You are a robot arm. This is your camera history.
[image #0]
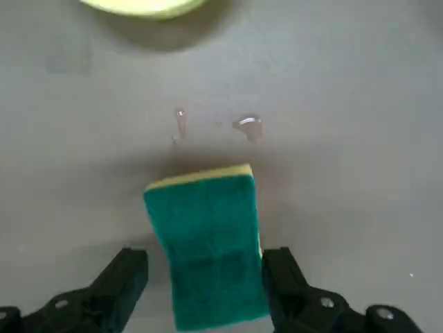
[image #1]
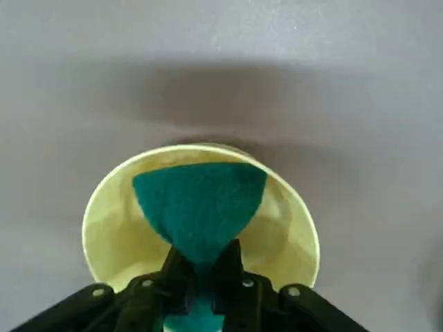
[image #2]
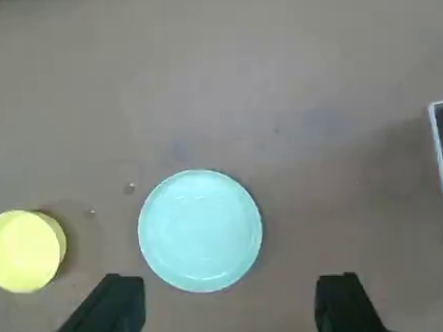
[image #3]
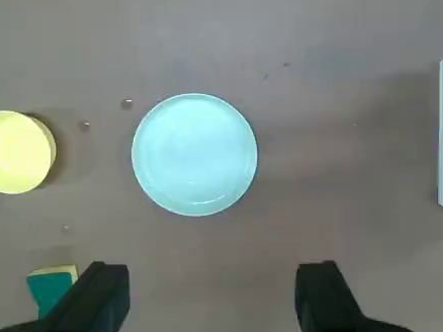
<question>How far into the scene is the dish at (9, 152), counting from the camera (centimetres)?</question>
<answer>59.7</answer>
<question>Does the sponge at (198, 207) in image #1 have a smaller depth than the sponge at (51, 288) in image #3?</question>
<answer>yes</answer>
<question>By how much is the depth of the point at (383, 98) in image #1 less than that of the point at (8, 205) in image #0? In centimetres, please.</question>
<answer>5.0</answer>
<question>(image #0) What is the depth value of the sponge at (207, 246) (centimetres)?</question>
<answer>16.4</answer>
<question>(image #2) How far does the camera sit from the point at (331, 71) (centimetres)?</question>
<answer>57.9</answer>
